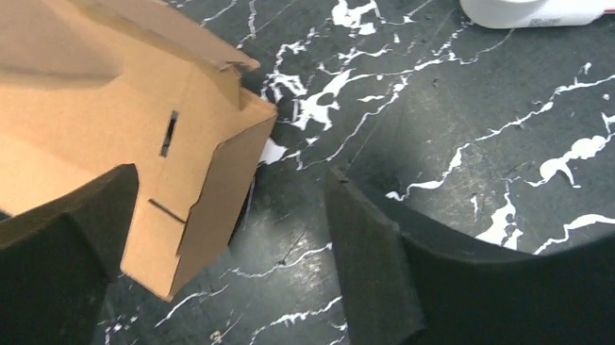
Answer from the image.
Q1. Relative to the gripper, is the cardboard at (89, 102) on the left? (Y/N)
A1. Y

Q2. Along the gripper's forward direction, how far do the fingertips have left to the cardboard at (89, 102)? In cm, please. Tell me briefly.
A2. The along-axis distance from the fingertips to the cardboard at (89, 102) works out to 8.0 cm.

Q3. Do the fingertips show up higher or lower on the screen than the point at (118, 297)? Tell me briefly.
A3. In the photo, the fingertips appear higher than the point at (118, 297).

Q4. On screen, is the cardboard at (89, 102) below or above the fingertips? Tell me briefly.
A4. In the picture, the cardboard at (89, 102) is above the fingertips.

